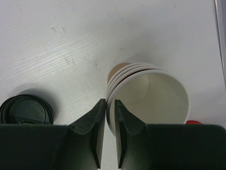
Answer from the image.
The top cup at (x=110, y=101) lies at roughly 13.7 centimeters from the camera.
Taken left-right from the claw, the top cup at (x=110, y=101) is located 0.1 centimeters right.
